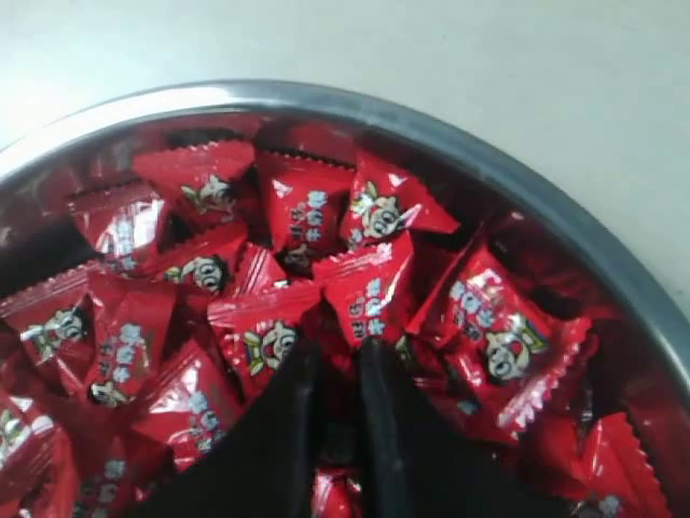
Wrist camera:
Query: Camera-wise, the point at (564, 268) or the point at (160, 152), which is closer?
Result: point at (564, 268)
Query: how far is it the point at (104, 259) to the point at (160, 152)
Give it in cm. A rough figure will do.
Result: 4
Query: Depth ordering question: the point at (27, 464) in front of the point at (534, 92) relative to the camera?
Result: Yep.
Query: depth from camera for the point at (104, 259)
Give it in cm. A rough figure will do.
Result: 15
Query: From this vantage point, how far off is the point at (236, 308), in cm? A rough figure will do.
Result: 14
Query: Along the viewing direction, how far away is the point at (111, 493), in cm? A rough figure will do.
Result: 12
